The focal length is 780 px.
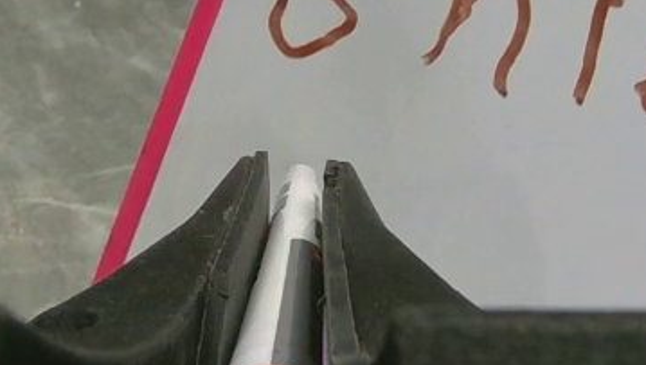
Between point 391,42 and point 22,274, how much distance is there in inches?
5.71

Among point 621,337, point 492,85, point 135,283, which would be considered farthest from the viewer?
point 492,85

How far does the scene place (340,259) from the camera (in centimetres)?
9.8

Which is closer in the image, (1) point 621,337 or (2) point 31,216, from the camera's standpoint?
(1) point 621,337

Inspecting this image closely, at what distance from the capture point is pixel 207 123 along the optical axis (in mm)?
212

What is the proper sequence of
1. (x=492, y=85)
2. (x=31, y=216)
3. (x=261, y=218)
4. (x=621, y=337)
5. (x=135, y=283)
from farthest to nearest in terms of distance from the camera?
(x=31, y=216), (x=492, y=85), (x=261, y=218), (x=135, y=283), (x=621, y=337)

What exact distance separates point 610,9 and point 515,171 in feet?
0.166

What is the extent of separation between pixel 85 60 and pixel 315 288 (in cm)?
23.7

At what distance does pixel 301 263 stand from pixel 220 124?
10.7 cm

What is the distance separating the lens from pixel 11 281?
0.260 metres

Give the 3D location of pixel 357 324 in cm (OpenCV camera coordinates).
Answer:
(0.3, 1.3, 7.8)

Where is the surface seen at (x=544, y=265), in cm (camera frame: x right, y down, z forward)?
(6.0, 2.2, 21.7)

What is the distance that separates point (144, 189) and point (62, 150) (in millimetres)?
89

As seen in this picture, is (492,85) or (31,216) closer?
(492,85)

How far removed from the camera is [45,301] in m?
0.259

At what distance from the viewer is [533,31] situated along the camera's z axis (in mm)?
207

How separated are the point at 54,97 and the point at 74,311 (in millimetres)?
238

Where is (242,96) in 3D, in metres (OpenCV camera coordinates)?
(-0.022, -0.024, 0.211)

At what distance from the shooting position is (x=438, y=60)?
0.685 ft

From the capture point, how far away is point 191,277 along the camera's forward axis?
0.301ft

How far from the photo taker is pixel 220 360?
8.4cm

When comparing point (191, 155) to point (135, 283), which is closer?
point (135, 283)

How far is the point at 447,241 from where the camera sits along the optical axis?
8.54 inches
